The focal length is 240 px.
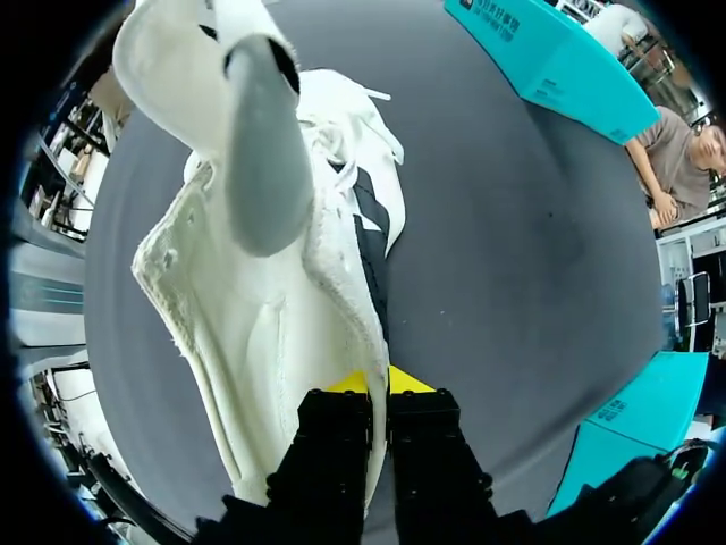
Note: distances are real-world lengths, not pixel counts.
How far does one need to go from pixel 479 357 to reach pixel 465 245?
0.085m

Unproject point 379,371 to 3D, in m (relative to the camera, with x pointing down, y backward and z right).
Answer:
(0.041, -0.101, -0.001)

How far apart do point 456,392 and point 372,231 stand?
131 mm

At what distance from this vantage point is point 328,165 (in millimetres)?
142

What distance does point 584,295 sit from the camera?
0.176 m

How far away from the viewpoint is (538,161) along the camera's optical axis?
18.8 cm

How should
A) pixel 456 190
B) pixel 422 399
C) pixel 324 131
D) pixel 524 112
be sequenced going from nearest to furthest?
pixel 422 399, pixel 324 131, pixel 456 190, pixel 524 112

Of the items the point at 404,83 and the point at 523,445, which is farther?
the point at 404,83

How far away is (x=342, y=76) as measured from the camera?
0.175m

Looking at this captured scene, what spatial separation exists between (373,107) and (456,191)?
0.109 metres

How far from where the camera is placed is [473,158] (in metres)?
0.181

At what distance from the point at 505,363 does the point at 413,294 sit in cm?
9.5

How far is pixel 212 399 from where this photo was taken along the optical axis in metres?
0.111

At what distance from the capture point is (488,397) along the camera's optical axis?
6.26 inches

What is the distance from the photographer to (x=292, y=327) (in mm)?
136

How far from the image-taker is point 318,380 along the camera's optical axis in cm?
13.3

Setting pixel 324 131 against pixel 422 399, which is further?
pixel 324 131

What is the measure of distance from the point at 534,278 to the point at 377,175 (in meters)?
0.152

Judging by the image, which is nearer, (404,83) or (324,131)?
(324,131)

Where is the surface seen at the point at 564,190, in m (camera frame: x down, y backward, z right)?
(-0.096, -0.188, 0.198)

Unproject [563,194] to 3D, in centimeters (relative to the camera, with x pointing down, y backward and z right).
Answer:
(-9.0, -18.7, 19.3)

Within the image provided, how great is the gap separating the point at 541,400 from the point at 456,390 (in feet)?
0.312

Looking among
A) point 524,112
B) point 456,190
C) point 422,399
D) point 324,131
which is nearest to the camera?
point 422,399
